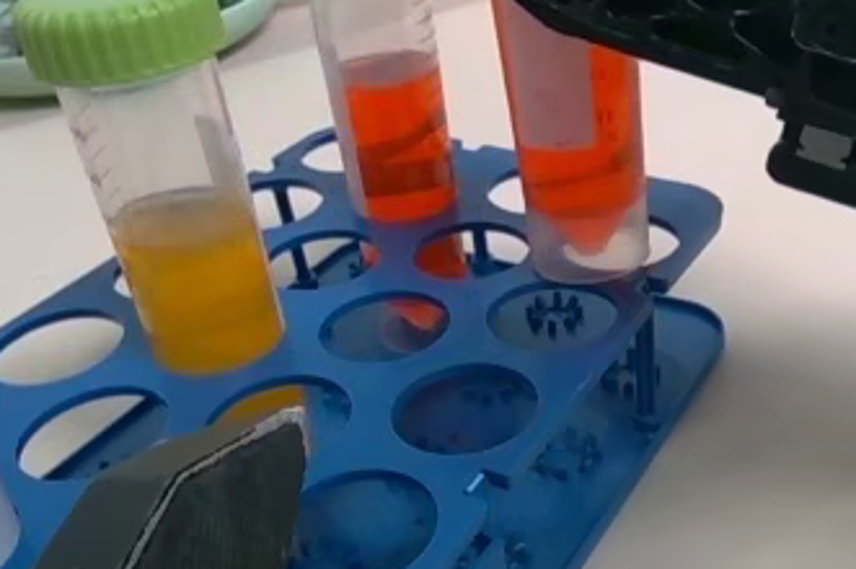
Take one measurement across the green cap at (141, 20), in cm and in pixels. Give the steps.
Real size ~ 3.2 cm
Edges: (23, 46), (215, 4)
Size in the image = sqrt((215 - 23)**2 + (46 - 4)**2) = 197 px
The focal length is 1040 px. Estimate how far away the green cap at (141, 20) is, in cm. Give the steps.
Distance = focal length * real size / size in the image = 1040 * 3.2 / 197 = 16.9 cm
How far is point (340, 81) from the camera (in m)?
0.25
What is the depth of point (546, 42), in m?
0.21
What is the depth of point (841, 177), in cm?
18.9
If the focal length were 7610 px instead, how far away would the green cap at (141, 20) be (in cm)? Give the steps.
Distance = focal length * real size / size in the image = 7610 * 3.2 / 197 = 123.6 cm
